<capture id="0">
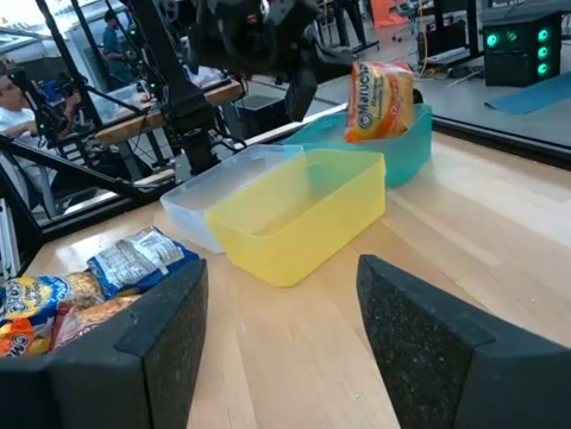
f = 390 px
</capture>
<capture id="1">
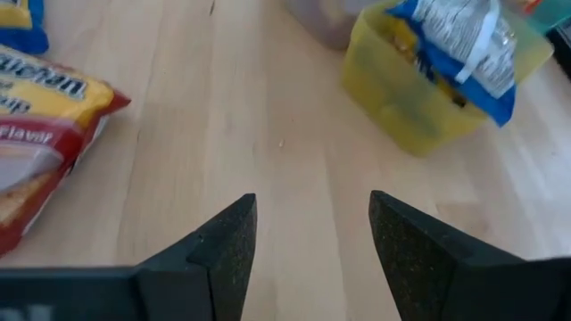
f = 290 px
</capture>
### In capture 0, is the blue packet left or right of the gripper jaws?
Left

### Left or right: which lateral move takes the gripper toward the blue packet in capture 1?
Right

